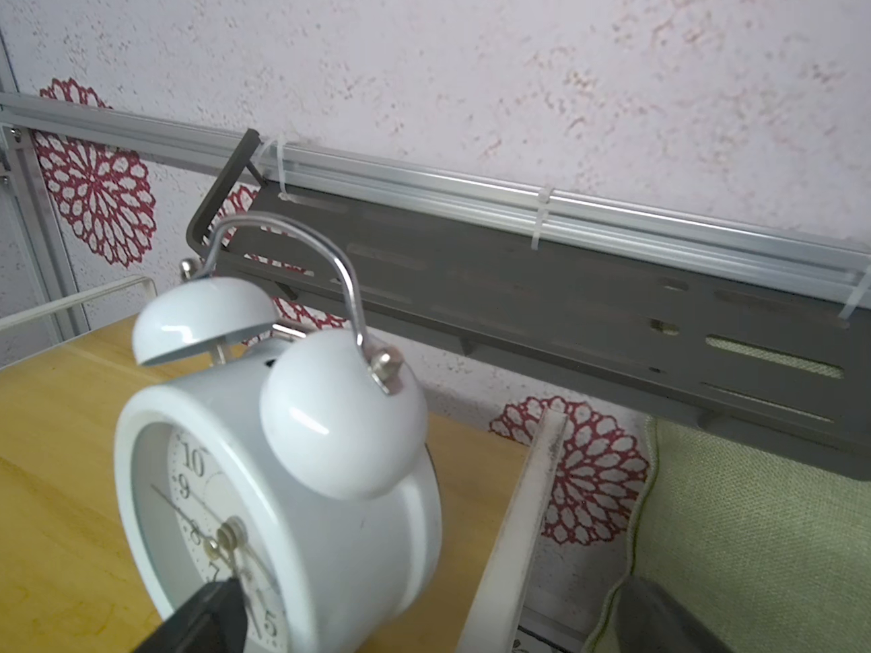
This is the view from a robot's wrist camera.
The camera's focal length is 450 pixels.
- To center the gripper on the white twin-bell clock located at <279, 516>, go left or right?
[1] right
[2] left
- 2
